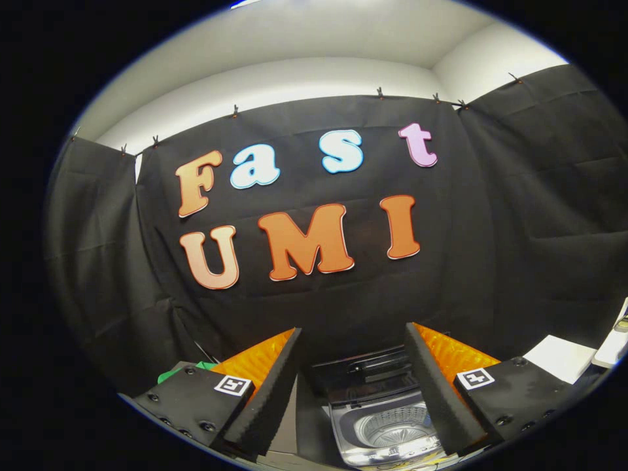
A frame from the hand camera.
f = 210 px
How far into the scene is pixel <470, 162>, counting from the camera? [centimetres] Leave out the unit. 90.1
i need the depth for pixel <479, 260>
[centimetres] Leave out the unit. 87.3
What's the camera depth reading for pixel <457, 288>? [centimetres] Leave out the unit. 88.1
For this image, determine the depth of pixel <407, 116>. [centimetres] Leave out the unit. 93.2
From the camera, how far is pixel <403, 122>? [centimetres] Leave out the unit. 93.1
